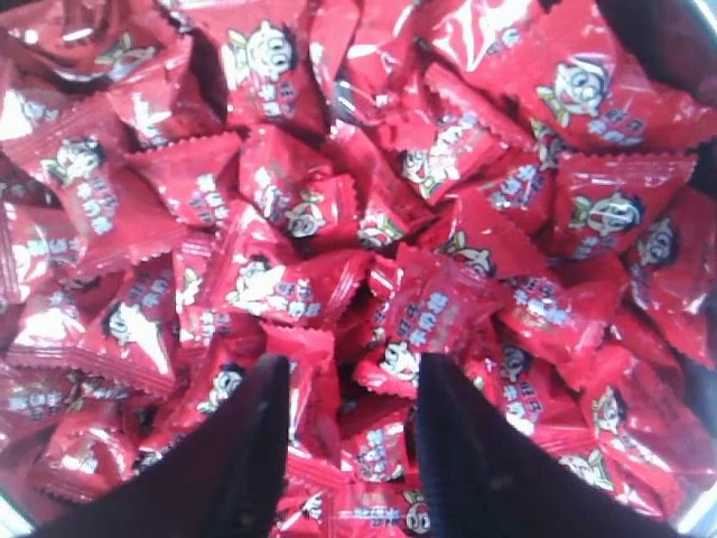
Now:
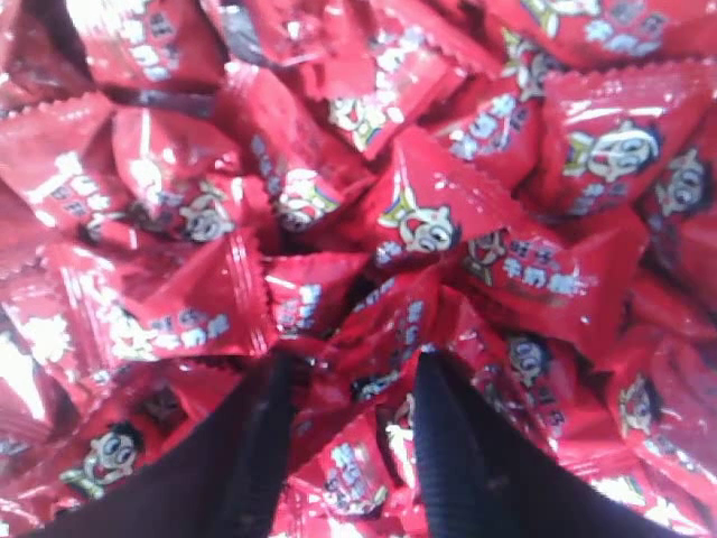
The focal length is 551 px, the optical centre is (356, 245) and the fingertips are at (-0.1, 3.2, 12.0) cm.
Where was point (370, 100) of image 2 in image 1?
[435, 162]
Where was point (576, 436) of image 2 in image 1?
[549, 421]
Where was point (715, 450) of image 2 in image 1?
[667, 446]
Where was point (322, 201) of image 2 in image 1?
[392, 231]
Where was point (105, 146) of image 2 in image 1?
[233, 171]
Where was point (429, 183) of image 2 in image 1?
[478, 231]
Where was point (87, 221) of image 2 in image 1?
[212, 226]
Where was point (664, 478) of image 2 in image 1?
[628, 470]
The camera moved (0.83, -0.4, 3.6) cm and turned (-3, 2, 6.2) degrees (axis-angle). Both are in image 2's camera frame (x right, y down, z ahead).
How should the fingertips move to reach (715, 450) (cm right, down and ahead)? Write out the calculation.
Same point in image 1: (667, 446)
Lens distortion: small
Without the rotation = (667, 446) rotated by (3, -2, -6.2) degrees = (655, 378)
Shift in y = 378 - 450 = -72 px
Pixels from centre = 378 - 245 = 133 px
Depth = (focal length * move down - pixels from centre * move ahead) / shift = (551 * (-0.4) - 133 * 3.6) / (-72) = (-220.4 - 478.8) / (-72) = -699.2 / (-72) = 9.7 cm
Right of the camera = (x - centre x) * depth / focal length = (715 - 356) * 9.7 / 551 = 6.3 cm
Down from the camera = (y - centre y) * depth / focal length = (450 - 245) * 9.7 / 551 = 3.6 cm
Offset = (right, down, depth) - fingertips = (6.3, 3.6, 9.7) - (-0.1, 3.2, 12.0) = (6.4, 0.4, -2.3) cm
Between the fingers? no
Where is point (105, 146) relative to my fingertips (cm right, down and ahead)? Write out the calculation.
Same point in image 1: (233, 171)
Lens distortion: small
Without the rotation = (233, 171) rotated by (3, -2, -6.2) degrees = (203, 156)
Shift in x = 203 - 105 = 98 px
Pixels from centre = 203 - 356 = -153 px
Depth = (focal length * move right - pixels from centre * move ahead) / shift = (551 * 0.83 - (-153) * 3.6) / 98 = (457.33 - (-550.8)) / 98 = 1008.13 / 98 = 10.3 cm
Right of the camera = (x - centre x) * depth / focal length = (105 - 356) * 10.3 / 551 = -4.7 cm
Down from the camera = (y - centre y) * depth / focal length = (146 - 245) * 10.3 / 551 = -1.9 cm
Offset = (right, down, depth) - fingertips = (-4.7, -1.9, 10.3) - (-0.1, 3.2, 12.0) = (-4.6, -5.1, -1.7) cm
Between the fingers? no
